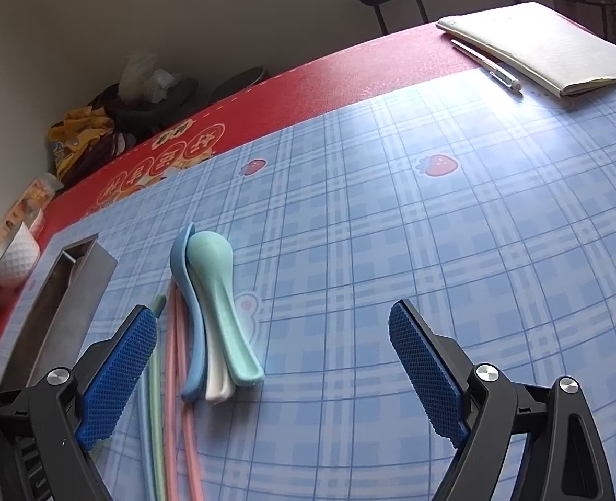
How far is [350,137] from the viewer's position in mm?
277

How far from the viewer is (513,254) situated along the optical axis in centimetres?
15.0

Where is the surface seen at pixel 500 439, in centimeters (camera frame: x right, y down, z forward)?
(4.4, 4.2, 5.4)

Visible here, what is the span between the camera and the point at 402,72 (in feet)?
1.046

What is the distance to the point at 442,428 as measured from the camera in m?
0.074

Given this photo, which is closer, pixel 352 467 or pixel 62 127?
pixel 352 467

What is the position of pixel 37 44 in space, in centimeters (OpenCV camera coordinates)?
(-108.7, -83.6, 75.8)

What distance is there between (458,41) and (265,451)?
1.507 ft

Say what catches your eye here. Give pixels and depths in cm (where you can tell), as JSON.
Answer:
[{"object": "spoons", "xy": [218, 322], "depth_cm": 19.1}, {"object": "pen", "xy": [489, 65], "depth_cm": 24.8}, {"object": "cream notebook", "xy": [547, 45]}]

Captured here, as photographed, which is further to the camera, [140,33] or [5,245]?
[140,33]

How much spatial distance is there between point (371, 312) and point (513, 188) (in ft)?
0.394

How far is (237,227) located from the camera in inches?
10.35

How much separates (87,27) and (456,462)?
1600 millimetres

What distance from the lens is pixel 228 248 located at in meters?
0.236

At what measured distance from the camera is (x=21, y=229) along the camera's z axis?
43.1 centimetres

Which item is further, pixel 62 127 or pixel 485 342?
pixel 62 127

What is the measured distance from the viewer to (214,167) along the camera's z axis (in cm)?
35.3

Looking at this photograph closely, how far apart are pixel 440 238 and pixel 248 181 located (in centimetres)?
19.1
